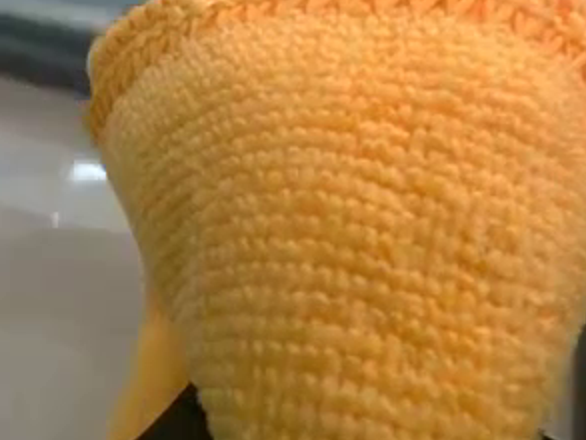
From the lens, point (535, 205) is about 7.5 cm away.
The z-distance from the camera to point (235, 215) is 7.5 cm.
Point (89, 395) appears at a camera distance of 21.0 cm.
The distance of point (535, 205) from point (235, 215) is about 3.4 cm.
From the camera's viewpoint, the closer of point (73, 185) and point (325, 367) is point (325, 367).
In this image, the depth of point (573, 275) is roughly 7.7 cm.
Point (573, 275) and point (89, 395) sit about 17.4 cm from each other.
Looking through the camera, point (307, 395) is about 6.3 cm away.
